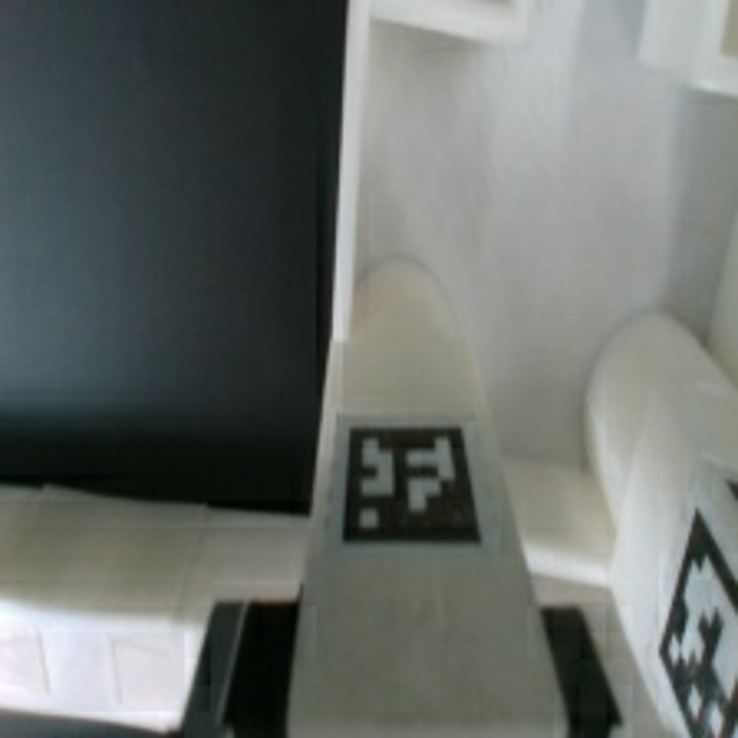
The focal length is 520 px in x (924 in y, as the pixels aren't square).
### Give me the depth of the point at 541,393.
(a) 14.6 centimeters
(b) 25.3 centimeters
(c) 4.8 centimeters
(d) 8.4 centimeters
a

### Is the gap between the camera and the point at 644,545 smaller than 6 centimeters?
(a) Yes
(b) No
b

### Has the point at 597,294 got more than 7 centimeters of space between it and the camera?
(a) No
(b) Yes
b

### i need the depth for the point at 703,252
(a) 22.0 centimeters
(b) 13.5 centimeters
b

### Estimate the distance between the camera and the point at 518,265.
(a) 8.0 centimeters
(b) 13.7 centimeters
b

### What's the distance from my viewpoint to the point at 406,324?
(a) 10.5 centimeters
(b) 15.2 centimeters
a

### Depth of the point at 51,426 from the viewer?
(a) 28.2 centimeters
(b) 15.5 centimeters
b

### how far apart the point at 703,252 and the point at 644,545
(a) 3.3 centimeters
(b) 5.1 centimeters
b

